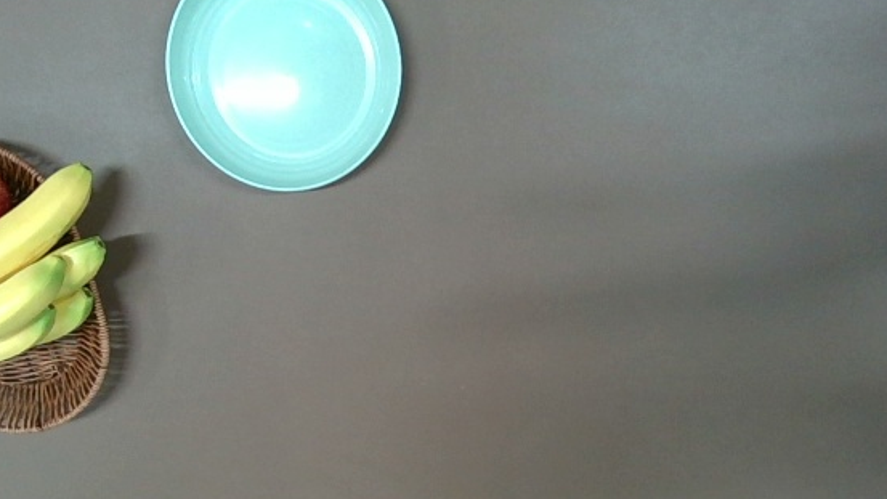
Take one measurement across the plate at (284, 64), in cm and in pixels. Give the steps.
Physical size ≈ 19.8 cm
Edges: (167, 65), (401, 65)
Size in the image = 401 - 167 = 234 px
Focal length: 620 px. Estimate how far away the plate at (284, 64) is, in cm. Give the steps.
Distance from the camera = focal length · physical size / size in the image = 620 · 19.8 / 234 = 52.5 cm
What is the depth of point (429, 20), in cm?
53.2
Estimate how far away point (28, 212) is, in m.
0.508
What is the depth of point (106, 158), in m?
0.564
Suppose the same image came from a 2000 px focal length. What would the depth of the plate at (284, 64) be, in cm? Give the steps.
Distance from the camera = focal length · physical size / size in the image = 2000 · 19.8 / 234 = 169.2 cm
